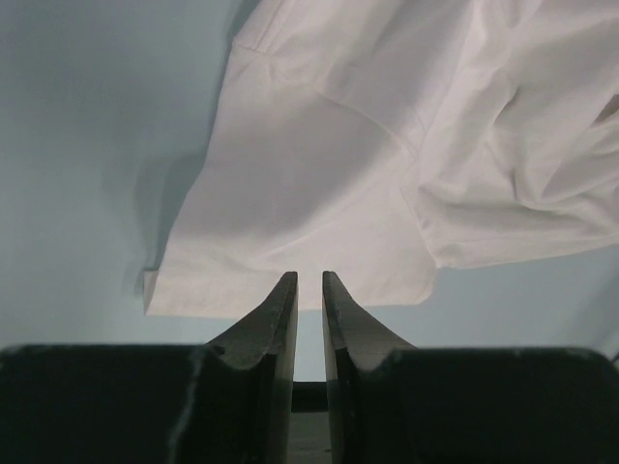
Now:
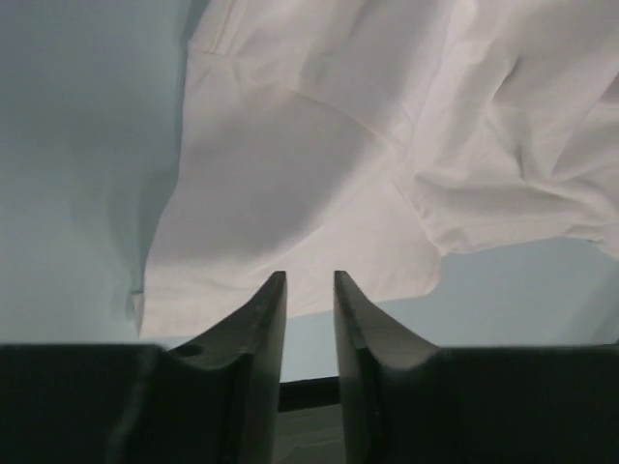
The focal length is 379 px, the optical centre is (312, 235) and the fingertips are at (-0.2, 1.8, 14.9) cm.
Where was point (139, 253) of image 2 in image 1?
[158, 232]
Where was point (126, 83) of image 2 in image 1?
[172, 68]
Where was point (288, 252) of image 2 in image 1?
[298, 242]
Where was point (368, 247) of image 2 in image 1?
[371, 250]
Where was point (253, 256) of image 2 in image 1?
[265, 241]
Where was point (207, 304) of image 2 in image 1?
[215, 286]
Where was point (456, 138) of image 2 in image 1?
[458, 156]
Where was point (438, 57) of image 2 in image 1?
[451, 74]
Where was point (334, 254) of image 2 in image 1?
[339, 252]
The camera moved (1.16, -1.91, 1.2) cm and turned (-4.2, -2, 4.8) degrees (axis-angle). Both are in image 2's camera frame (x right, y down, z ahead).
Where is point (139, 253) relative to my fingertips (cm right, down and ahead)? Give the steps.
Match in image 1: (158, 232)
Lens distortion: small
With the camera's turn undone = (158, 232) rotated by (4.2, 2, -4.8) degrees = (172, 217)
Parallax in y = 217 - 253 = -36 px
Pixels from centre = 217 - 235 = -18 px
Depth = (focal length * move down - pixels from centre * move ahead) / parallax = (379 * (-1.91) - (-18) * 1.2) / (-36) = (-723.89 - (-21.6)) / (-36) = -702.29 / (-36) = 19.5 cm
Right of the camera = (x - centre x) * depth / focal length = (139 - 312) * 19.5 / 379 = -8.9 cm
Down from the camera = (y - centre y) * depth / focal length = (253 - 235) * 19.5 / 379 = 0.9 cm
From the fingertips = (right, down, depth) - fingertips = (-8.9, 0.9, 19.5) - (-0.2, 1.8, 14.9) = (-8.7, -0.9, 4.6) cm
Between the fingers? no
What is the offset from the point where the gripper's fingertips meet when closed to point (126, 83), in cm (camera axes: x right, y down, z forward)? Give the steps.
Match in image 1: (172, 68)
Lens distortion: small
With the camera's turn undone = (172, 68) rotated by (4.2, 2, -4.8) degrees = (167, 48)
Parallax in x = 167 - 126 = 41 px
Pixels from centre = 167 - 312 = -145 px
Depth = (focal length * move right - pixels from centre * move ahead) / parallax = (379 * 1.16 - (-145) * 1.2) / 41 = (439.64 - (-174)) / 41 = 613.64 / 41 = 15.0 cm
Right of the camera: about -7.5 cm
Down from the camera: about -6.1 cm
From the fingertips = (right, down, depth) - fingertips = (-7.5, -6.1, 15.0) - (-0.2, 1.8, 14.9) = (-7.3, -7.9, 0.1) cm
Between the fingers? no
